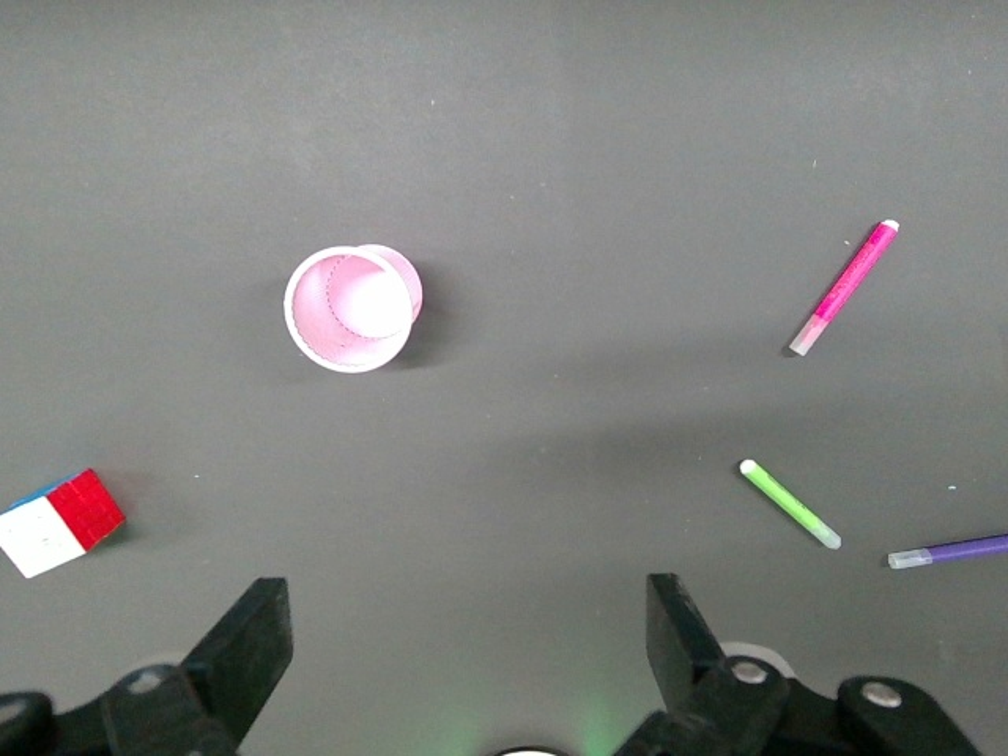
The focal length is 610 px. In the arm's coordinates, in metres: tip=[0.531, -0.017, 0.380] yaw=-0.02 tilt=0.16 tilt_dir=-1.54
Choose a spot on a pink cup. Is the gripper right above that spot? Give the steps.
Pink cup: pixel (352, 300)
Spot straight below the gripper: (493, 349)
Offset right in the image: about -0.120 m
Offset up in the image: about 0.047 m
Image right, in the arm's axes = (cos(yaw), sin(yaw)) = (cos(-0.02), sin(-0.02)) = (1.000, -0.020)
Image up, in the arm's axes = (-sin(yaw), cos(yaw)) = (0.020, 1.000)
Move = offset right * image right + offset up * image up = -0.120 * (1.000, -0.020) + 0.047 * (0.020, 1.000) = (-0.119, 0.049) m
Target = tip + move = (0.531, -0.017) + (-0.119, 0.049) = (0.412, 0.032) m
Distance to move = sqrt((-0.119)^2 + 0.049^2) = 0.129 m
Lined up (within 0.02 m)? 0.129 >= 0.02, so no
